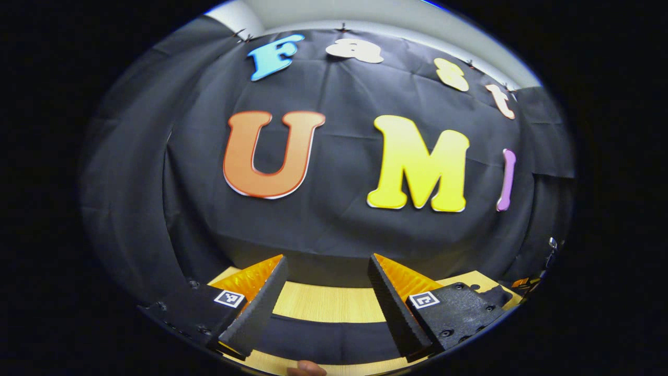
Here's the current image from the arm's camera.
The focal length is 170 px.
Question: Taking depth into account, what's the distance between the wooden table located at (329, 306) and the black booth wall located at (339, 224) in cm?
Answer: The estimated distance from the black booth wall located at (339, 224) to the wooden table located at (329, 306) is 27.0 cm.

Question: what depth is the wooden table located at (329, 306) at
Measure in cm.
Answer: The wooden table located at (329, 306) lies at roughly 35.2 cm from the camera.

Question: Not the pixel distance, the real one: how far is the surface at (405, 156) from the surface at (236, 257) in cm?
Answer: Measured in 3D, the distance from the surface at (405, 156) to the surface at (236, 257) is 62.6 cm.

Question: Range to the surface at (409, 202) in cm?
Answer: The camera depth at the surface at (409, 202) is 41.6 cm.

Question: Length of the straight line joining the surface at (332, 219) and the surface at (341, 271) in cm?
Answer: The distance from the surface at (332, 219) to the surface at (341, 271) is 18.2 cm.

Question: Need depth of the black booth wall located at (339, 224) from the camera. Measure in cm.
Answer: The distance between the lens and the black booth wall located at (339, 224) is 41.4 cm.

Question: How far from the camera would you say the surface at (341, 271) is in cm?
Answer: Seen from the camera, the surface at (341, 271) lies at a depth of 42.5 cm.

